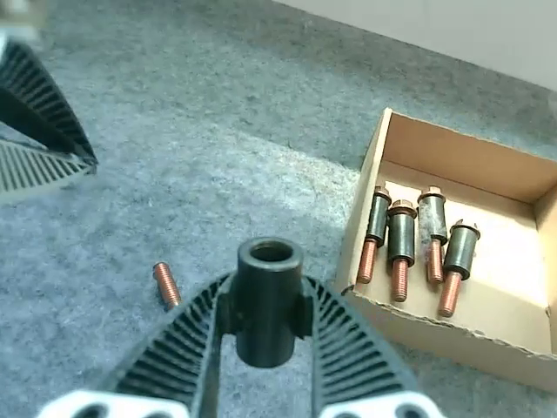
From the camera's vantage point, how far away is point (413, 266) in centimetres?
27.4

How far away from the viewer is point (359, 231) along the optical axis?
22.2 centimetres

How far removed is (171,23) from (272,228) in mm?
262

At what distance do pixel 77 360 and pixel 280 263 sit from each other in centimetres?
16.6

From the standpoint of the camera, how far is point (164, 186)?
0.927 ft

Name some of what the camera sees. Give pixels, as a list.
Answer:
- sleeve (271, 261)

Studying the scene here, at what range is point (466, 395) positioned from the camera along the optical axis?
0.230 metres

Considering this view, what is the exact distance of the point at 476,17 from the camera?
0.410 metres

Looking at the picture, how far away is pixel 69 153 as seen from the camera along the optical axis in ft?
0.534

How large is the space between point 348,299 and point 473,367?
0.321 feet

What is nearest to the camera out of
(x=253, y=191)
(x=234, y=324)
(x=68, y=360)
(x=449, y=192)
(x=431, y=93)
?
(x=234, y=324)

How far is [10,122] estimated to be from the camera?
14.6 cm

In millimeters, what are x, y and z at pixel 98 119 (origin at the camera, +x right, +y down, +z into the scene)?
(-149, -71, 310)

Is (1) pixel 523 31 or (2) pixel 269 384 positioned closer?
(2) pixel 269 384

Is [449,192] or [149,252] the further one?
[449,192]

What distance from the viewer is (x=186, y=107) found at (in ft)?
1.098

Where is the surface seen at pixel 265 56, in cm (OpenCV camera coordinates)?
(-2.3, -15.3, 39.3)

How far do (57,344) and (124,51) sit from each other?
267 millimetres
